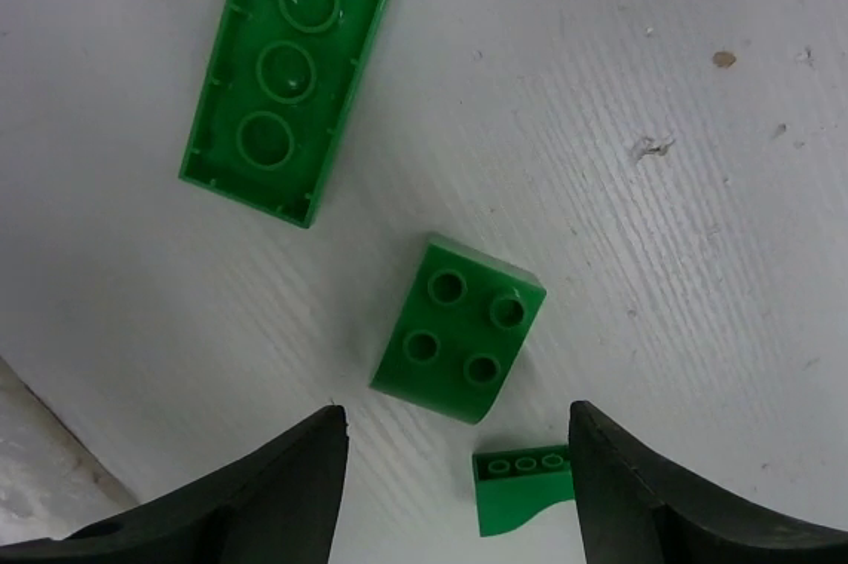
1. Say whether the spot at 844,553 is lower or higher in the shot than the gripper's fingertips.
lower
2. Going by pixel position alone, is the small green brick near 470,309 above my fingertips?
yes
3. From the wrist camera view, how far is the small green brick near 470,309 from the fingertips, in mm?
27 millimeters
